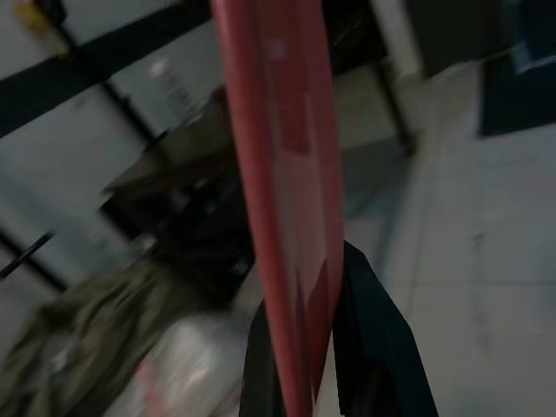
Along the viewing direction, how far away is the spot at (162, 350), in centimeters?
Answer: 97.8 cm
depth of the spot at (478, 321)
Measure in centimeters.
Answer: 90.2 cm
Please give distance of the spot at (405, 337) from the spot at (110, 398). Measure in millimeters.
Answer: 1112 mm
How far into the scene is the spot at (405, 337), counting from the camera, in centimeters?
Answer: 7.1 cm
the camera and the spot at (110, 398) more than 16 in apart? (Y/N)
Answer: Y
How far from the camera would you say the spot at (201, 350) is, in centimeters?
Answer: 94.7 cm
